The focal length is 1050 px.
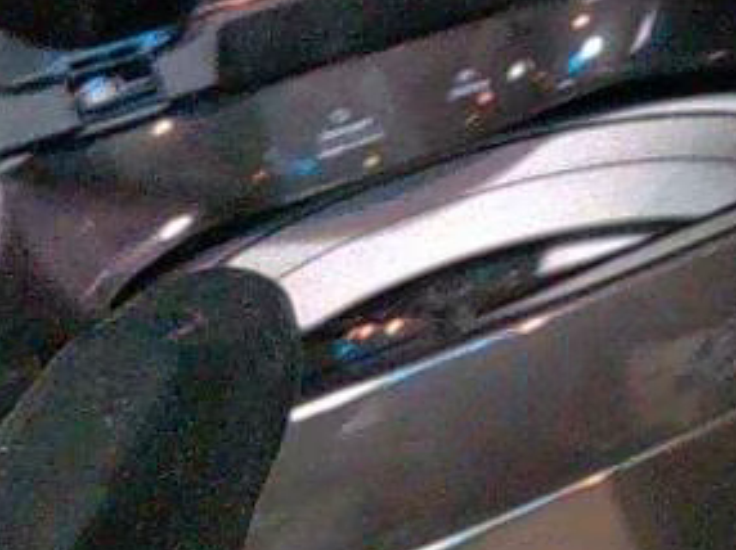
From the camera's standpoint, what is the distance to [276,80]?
23.21 inches

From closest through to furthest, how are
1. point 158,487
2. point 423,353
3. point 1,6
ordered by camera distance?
point 158,487, point 423,353, point 1,6

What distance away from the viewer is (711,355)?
0.956 ft

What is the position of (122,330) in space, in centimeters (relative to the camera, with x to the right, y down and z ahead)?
(-1.9, 0.4, 8.7)

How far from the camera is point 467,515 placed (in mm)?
280

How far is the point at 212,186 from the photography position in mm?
590

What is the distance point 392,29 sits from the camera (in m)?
0.601

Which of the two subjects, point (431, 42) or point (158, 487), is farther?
point (431, 42)

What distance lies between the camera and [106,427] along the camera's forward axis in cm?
7.4

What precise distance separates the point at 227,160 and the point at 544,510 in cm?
34.9

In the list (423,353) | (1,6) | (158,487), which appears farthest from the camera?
(1,6)

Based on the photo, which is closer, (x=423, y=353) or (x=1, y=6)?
(x=423, y=353)

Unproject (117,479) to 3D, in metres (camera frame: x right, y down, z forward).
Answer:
(-0.015, 0.013, 0.070)

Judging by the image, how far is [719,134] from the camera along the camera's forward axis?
599 millimetres

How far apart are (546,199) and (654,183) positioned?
2.63 inches

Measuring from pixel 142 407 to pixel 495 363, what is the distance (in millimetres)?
202

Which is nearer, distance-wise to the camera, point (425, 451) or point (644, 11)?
point (425, 451)

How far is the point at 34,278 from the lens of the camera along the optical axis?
18.74 inches

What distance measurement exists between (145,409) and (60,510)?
1.0 centimetres

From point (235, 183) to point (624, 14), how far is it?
0.255 meters

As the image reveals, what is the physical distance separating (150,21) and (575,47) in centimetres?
24.8

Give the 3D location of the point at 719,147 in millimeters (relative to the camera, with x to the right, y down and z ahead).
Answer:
(209, -76, 600)

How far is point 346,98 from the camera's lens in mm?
602
